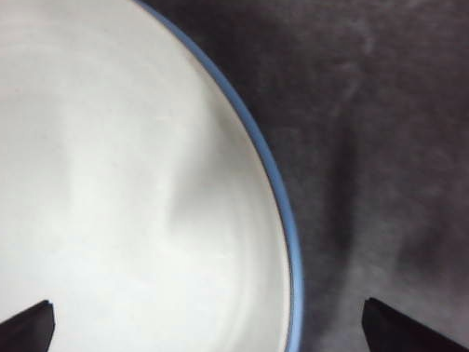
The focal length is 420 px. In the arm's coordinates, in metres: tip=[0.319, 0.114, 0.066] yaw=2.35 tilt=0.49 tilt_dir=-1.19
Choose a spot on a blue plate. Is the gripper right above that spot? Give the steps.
Blue plate: pixel (279, 214)
Where the gripper would land: (250, 279)
Offset right in the picture ~ 0.010 m
Offset up in the picture ~ 0.025 m
Picture right, in the arm's axes = (cos(yaw), sin(yaw)) = (cos(2.35), sin(2.35)) = (-0.703, 0.711)
Picture up, in the arm's axes = (-sin(yaw), cos(yaw)) = (-0.711, -0.703)
Move = offset right * picture right + offset up * picture up = 0.010 * (-0.703, 0.711) + 0.025 * (-0.711, -0.703) = (-0.025, -0.010) m
Goal = tip + move = (0.319, 0.114) + (-0.025, -0.010) = (0.294, 0.104) m
Length of the move = sqrt((-0.025)**2 + (-0.010)**2) = 0.027 m
Lined up (within 0.02 m)? 0.027 >= 0.02, so no
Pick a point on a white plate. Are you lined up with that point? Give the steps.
White plate: pixel (88, 175)
Where the gripper would land: (250, 279)
Offset right in the picture ~ -0.073 m
Offset up in the picture ~ 0.033 m
Picture right, in the arm's axes = (cos(yaw), sin(yaw)) = (cos(2.35), sin(2.35)) = (-0.703, 0.711)
Picture up, in the arm's axes = (-sin(yaw), cos(yaw)) = (-0.711, -0.703)
Move = offset right * picture right + offset up * picture up = -0.073 * (-0.703, 0.711) + 0.033 * (-0.711, -0.703) = (0.028, -0.075) m
Goal = tip + move = (0.319, 0.114) + (0.028, -0.075) = (0.347, 0.039) m
Length of the move = sqrt(0.028**2 + (-0.075)**2) = 0.080 m
Lined up (within 0.02 m)? 0.080 >= 0.02, so no
